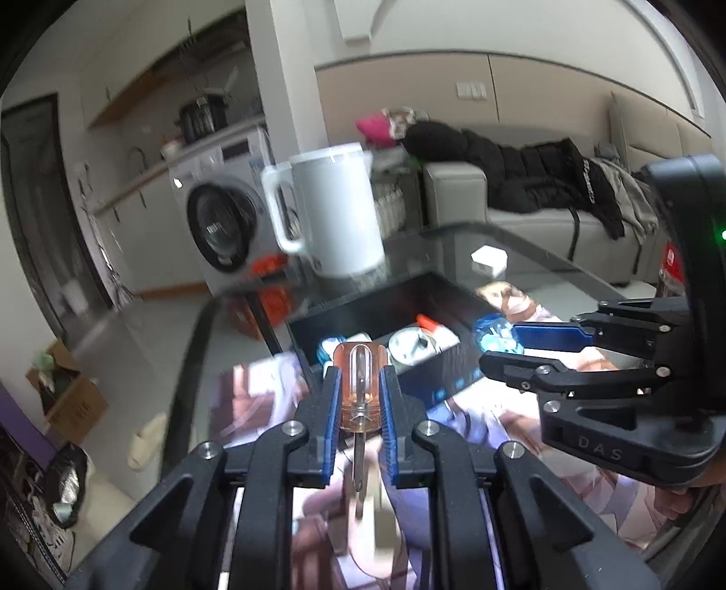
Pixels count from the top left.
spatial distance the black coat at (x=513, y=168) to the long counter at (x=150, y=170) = 195.0 cm
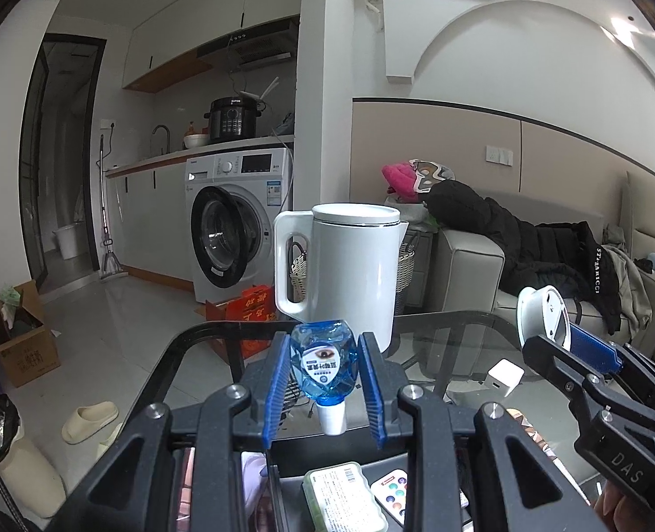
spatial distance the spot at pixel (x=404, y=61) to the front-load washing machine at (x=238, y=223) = 132.3 cm
